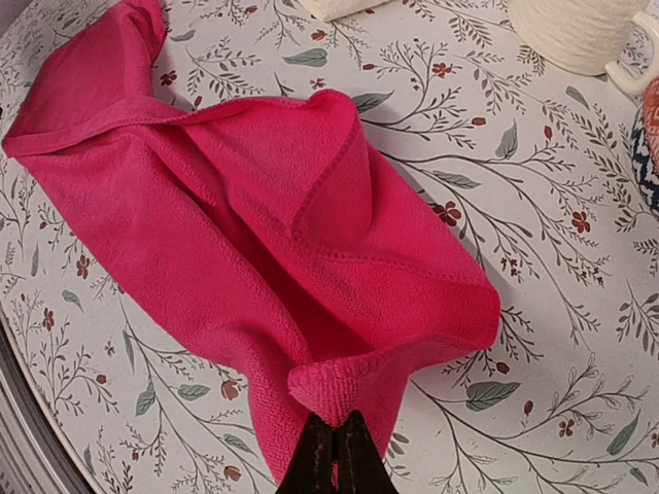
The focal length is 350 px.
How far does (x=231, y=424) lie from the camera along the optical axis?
188 millimetres

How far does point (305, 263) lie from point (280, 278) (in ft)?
0.063

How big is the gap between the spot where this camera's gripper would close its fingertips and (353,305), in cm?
9.3

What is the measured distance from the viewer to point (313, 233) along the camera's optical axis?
0.189 meters

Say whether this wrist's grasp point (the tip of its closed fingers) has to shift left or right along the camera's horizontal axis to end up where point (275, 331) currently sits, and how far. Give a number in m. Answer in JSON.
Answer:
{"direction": "left", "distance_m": 0.031}

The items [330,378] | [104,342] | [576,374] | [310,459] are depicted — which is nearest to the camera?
[310,459]

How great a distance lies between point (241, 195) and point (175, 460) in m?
0.181

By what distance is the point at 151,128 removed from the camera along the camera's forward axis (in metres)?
0.216

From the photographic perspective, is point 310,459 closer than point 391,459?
Yes

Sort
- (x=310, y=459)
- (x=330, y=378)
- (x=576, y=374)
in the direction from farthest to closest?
(x=576, y=374)
(x=330, y=378)
(x=310, y=459)

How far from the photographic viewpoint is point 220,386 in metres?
0.194

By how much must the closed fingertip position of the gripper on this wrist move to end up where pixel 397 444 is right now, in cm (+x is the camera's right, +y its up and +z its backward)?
(3.6, -6.0, -7.9)

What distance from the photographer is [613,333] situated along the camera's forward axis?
0.539 feet

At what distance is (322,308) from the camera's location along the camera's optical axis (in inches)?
7.47

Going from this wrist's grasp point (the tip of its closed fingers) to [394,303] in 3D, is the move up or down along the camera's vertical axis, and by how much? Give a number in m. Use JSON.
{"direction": "up", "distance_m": 0.022}

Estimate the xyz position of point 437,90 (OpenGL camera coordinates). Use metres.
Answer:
(0.071, 0.104, -0.213)

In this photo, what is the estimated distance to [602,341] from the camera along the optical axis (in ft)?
0.540

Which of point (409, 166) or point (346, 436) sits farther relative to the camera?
point (409, 166)

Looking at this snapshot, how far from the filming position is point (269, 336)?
0.587ft

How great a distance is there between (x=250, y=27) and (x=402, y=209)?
20.3 centimetres

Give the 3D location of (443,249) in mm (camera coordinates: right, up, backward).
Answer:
(59, -3, -179)

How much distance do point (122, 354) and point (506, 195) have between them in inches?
10.78

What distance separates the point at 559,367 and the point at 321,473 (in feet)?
0.566

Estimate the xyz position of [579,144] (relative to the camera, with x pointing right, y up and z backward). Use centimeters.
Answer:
(16.8, 6.8, -19.1)

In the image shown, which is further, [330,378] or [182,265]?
[182,265]

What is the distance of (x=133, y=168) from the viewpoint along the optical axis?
21.8cm

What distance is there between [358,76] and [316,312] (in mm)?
159
